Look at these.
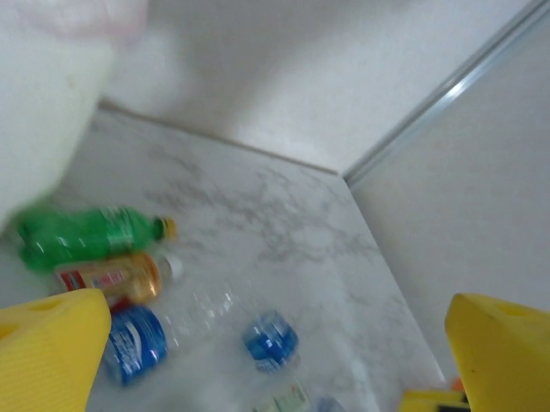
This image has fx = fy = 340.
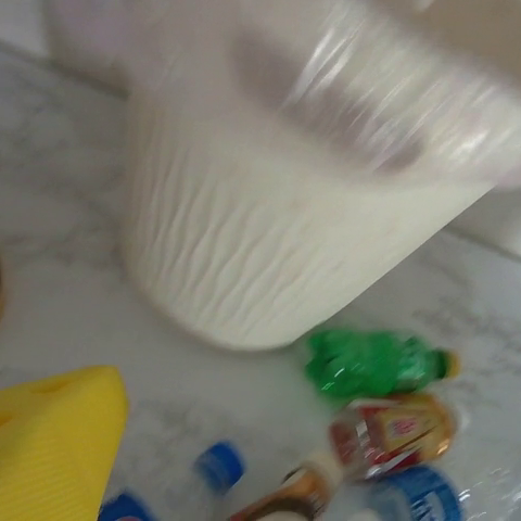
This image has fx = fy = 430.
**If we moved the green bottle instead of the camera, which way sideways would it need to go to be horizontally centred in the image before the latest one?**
Right.

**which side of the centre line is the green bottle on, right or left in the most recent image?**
Right.

